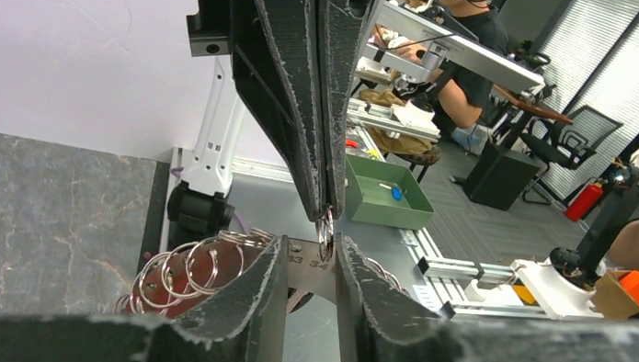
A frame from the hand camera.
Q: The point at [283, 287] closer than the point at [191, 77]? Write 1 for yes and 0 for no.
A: 1
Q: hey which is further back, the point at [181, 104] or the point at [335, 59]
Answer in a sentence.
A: The point at [181, 104] sits farther back.
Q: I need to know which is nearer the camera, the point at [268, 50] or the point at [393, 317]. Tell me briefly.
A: The point at [393, 317].
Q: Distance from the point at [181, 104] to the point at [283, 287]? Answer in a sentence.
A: It's about 73.5 cm.
